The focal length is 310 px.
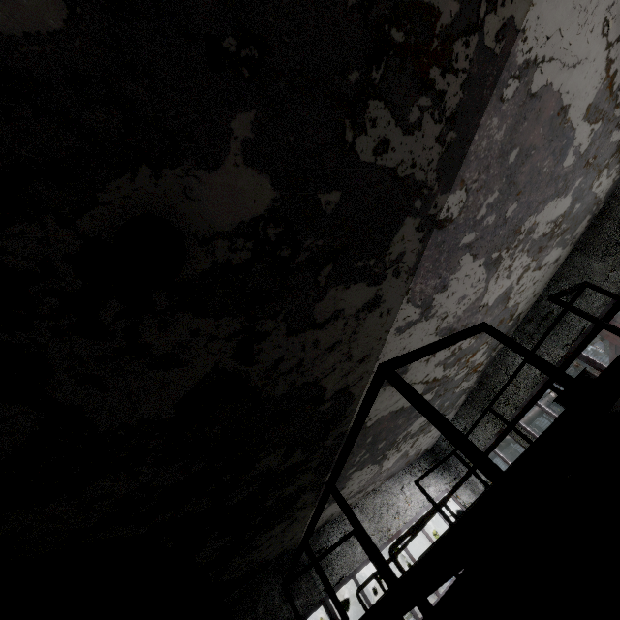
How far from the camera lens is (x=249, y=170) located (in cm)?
294

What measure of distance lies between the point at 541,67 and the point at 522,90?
376 millimetres

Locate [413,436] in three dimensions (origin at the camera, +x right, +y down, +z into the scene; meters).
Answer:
(4.38, 5.37, 13.16)

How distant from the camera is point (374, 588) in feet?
50.6

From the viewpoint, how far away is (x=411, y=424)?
11859mm

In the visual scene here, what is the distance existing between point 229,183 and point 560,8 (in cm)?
501

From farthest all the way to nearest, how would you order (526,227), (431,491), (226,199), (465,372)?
(431,491) → (465,372) → (526,227) → (226,199)

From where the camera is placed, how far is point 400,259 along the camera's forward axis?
519 centimetres

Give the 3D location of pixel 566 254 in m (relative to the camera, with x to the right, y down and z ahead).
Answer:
(8.93, -1.94, 10.80)

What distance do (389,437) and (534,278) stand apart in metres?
7.28

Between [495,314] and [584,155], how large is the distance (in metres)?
4.72

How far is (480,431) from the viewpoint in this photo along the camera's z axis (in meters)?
14.9

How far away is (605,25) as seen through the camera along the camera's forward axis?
189 inches

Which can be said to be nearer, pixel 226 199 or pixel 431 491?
pixel 226 199

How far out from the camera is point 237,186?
9.70 ft

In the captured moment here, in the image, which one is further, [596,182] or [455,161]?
[596,182]

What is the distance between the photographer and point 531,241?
8.20 meters

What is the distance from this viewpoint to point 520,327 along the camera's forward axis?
41.4 feet

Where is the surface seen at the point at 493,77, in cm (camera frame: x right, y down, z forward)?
(241, -304, 407)

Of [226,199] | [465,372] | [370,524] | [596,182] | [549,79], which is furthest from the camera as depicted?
[370,524]

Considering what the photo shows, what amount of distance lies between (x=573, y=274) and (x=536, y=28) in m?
9.75

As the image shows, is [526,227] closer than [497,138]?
No

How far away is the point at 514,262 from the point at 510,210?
7.96 feet
